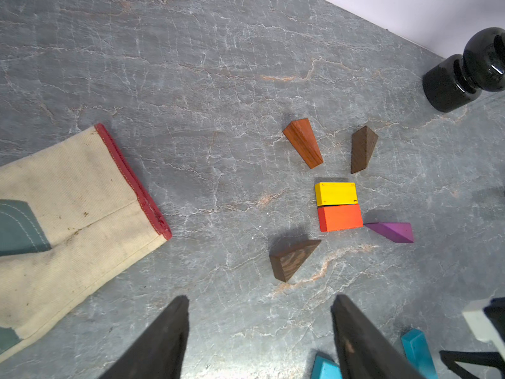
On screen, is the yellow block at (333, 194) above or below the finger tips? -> Above
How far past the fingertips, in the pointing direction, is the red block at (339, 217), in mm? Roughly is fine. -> Approximately 173 mm
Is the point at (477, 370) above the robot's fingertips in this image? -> No
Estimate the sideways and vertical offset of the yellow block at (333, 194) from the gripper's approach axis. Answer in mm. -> 103 mm to the right, 50 mm down
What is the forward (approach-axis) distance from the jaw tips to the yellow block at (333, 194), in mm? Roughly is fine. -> Approximately 191 mm
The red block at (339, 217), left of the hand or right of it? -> Right
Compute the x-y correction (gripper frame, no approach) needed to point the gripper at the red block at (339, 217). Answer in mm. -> 110 mm to the right, 74 mm down
